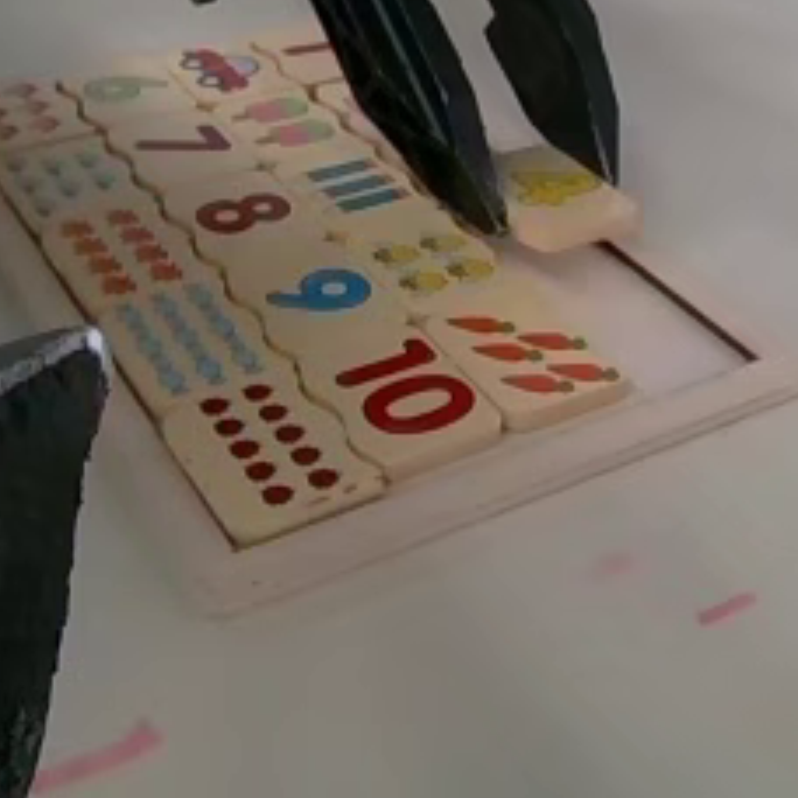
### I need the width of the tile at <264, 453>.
27 mm

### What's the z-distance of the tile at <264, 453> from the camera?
239 mm

